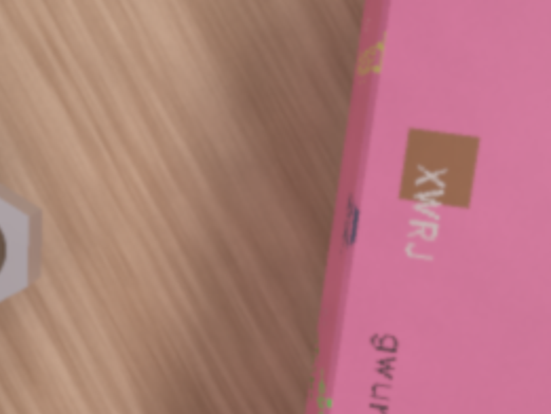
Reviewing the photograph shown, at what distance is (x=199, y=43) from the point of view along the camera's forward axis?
0.599 ft

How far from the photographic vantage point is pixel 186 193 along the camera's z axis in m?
0.18

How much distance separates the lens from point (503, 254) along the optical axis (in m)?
0.14

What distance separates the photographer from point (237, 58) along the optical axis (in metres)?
0.18
